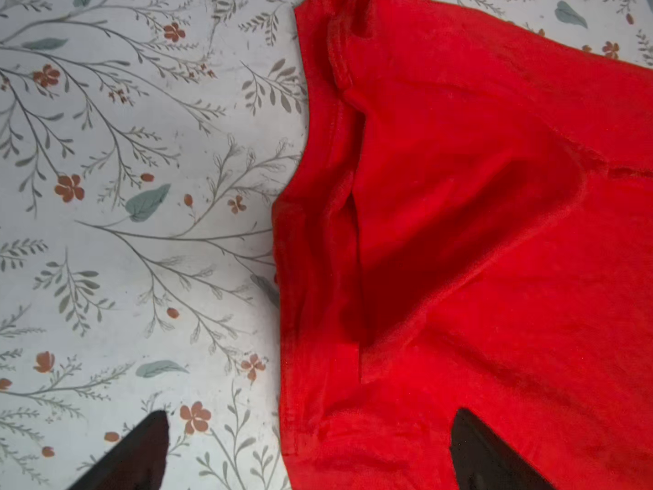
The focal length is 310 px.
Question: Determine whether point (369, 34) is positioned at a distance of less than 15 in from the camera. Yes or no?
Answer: yes

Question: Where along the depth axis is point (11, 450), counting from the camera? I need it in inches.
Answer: About 6.7 in from the camera.

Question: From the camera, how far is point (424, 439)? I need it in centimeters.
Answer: 21.3 cm from the camera.

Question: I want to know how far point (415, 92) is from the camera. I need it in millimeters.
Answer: It's 224 mm away.

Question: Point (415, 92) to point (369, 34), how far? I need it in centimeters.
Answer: It comes to 5.0 cm.

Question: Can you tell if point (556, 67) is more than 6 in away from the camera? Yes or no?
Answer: yes

